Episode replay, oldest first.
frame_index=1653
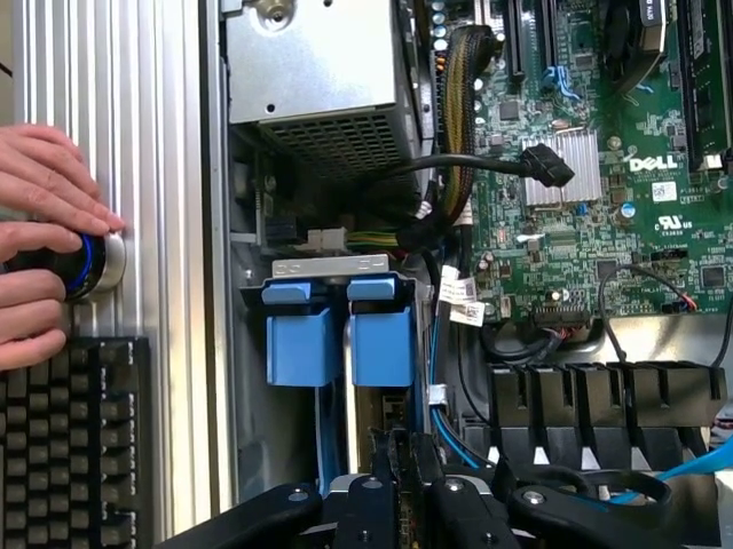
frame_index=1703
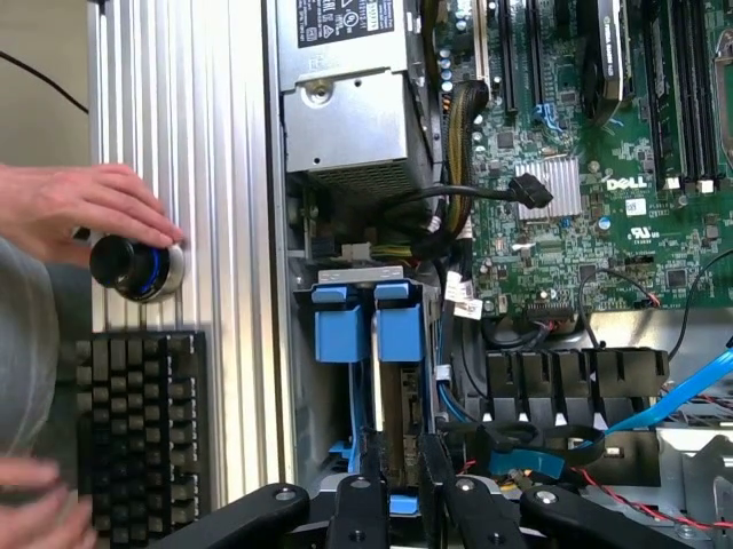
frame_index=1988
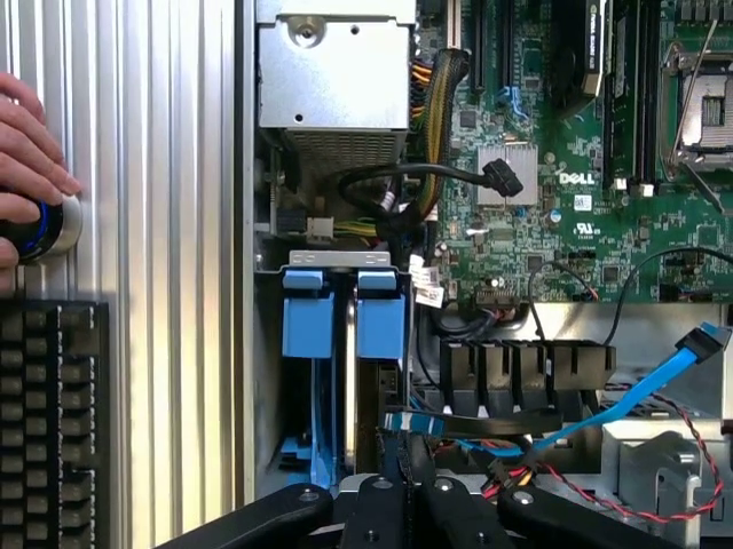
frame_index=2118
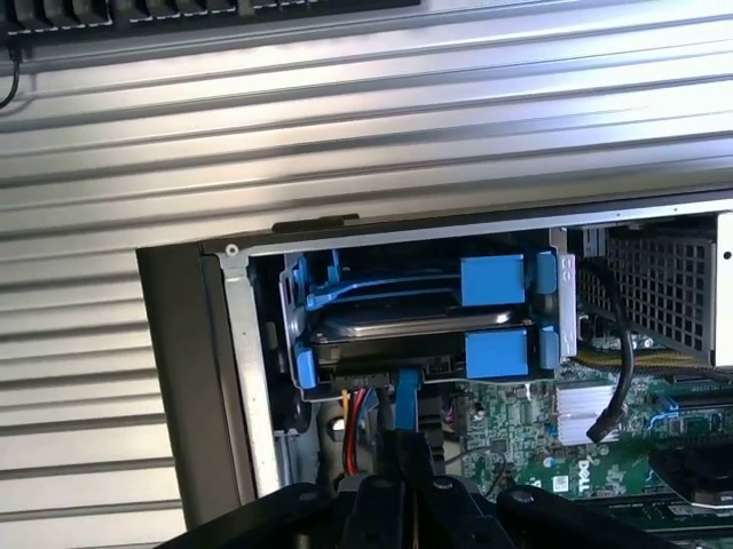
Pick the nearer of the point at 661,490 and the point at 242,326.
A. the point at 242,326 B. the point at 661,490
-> A.
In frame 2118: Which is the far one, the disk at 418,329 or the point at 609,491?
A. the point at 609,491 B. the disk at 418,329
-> A.
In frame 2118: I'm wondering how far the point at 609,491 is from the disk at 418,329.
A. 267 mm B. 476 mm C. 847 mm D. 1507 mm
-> A.
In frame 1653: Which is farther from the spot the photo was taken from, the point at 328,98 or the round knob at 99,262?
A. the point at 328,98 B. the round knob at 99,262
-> B.
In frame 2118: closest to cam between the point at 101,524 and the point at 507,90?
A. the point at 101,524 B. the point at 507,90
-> B.
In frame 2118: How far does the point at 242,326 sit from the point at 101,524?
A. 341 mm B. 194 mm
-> A.
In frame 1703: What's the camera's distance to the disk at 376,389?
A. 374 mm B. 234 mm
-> B.
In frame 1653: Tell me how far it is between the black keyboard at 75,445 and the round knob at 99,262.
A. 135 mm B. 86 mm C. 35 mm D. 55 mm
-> A.
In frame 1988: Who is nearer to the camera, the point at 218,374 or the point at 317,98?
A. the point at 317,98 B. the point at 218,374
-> A.
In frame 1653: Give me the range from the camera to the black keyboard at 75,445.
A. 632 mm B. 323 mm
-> B.
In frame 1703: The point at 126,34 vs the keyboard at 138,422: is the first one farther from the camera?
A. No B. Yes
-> B.
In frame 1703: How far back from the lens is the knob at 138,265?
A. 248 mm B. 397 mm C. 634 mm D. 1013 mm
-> B.
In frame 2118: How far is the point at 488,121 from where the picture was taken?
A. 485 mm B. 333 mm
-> B.
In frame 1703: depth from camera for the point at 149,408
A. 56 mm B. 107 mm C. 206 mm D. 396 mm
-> D.
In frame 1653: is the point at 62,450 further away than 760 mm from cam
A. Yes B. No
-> B.
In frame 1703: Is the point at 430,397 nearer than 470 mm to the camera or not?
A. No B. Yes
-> B.
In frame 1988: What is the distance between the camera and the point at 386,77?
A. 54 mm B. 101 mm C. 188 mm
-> C.
